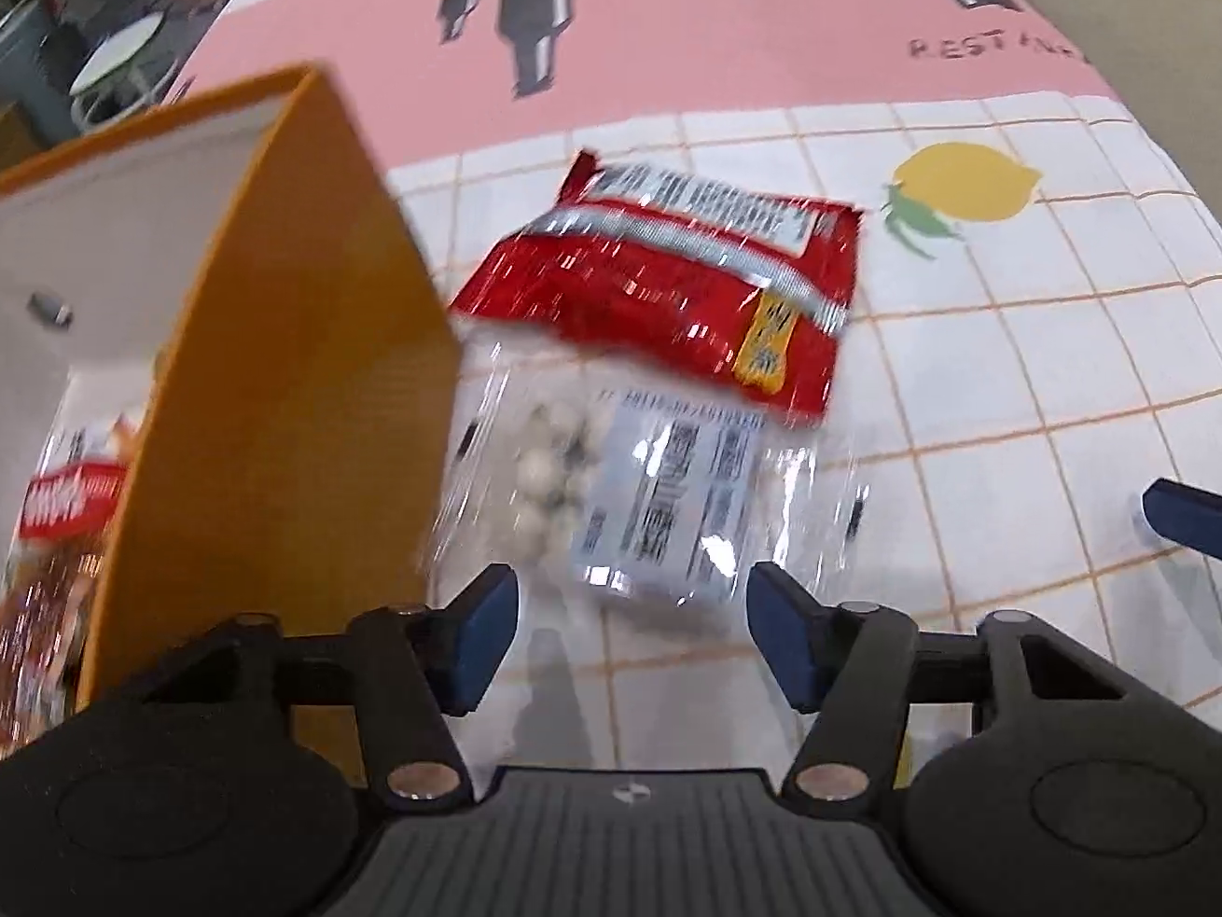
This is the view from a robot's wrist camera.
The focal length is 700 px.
[request] In the real world, how long is the red snack bag at pixel (732, 284)? Report lengths in millimeters. Number only.
[reply] 107
[request] Find the depth of the red snack bag at pixel (732, 284). Report lengths in millimeters. Number only.
[reply] 201
